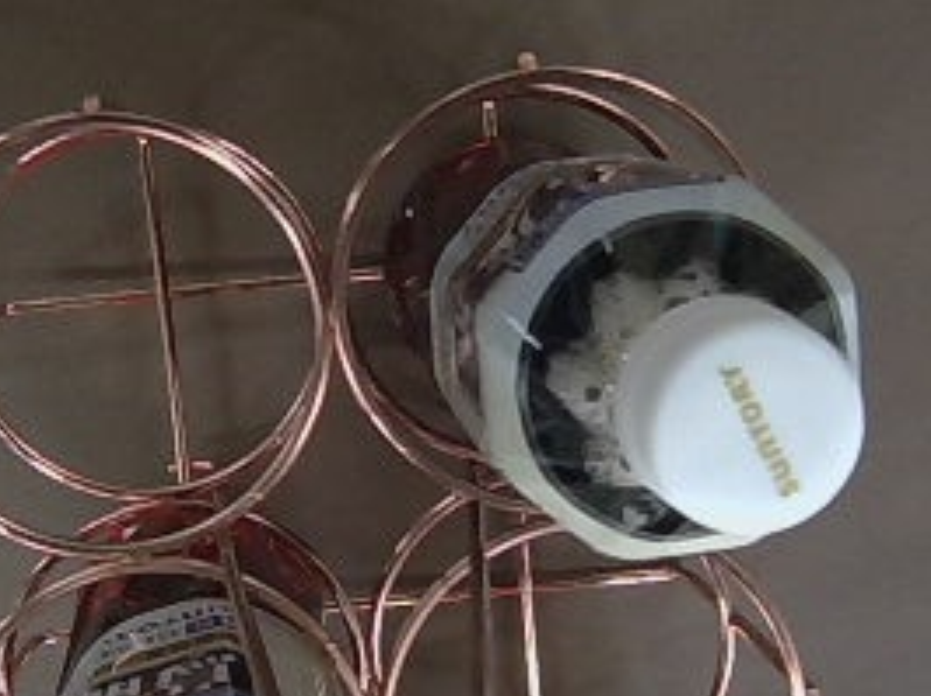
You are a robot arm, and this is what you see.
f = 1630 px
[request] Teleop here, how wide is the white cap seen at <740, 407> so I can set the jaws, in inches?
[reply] 1.4
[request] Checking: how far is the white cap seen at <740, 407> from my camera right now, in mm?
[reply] 228
